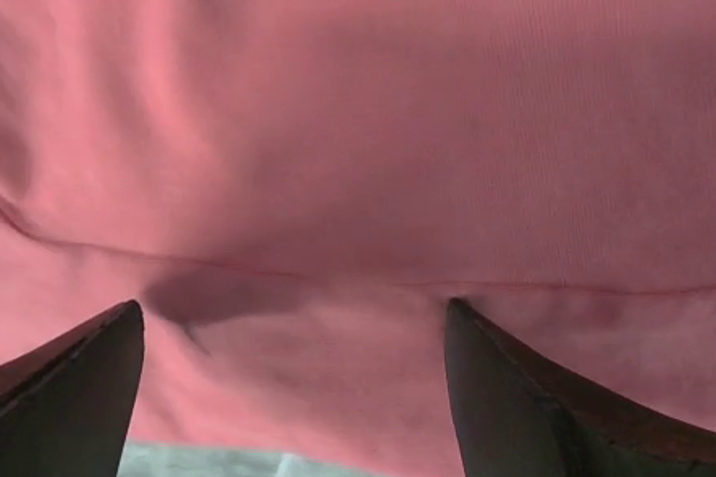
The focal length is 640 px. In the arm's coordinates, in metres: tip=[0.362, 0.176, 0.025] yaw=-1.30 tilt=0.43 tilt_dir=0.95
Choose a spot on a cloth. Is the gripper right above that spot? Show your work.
Cloth: pixel (291, 101)
Spot straight below the gripper: (305, 289)
Gap right in the picture ~ -0.002 m
Gap up in the picture ~ 0.049 m
Picture right, in the arm's axes = (cos(yaw), sin(yaw)) = (cos(-1.30), sin(-1.30)) = (0.267, -0.964)
Picture up, in the arm's axes = (-sin(yaw), cos(yaw)) = (0.964, 0.267)
Move = gap right * picture right + gap up * picture up = -0.002 * (0.267, -0.964) + 0.049 * (0.964, 0.267) = (0.047, 0.015) m
New position = tip + move = (0.362, 0.176) + (0.047, 0.015) = (0.409, 0.191) m
Length of the move = sqrt(0.047**2 + 0.015**2) = 0.049 m
Lined up (within 0.02 m)? 0.049 >= 0.02, so no
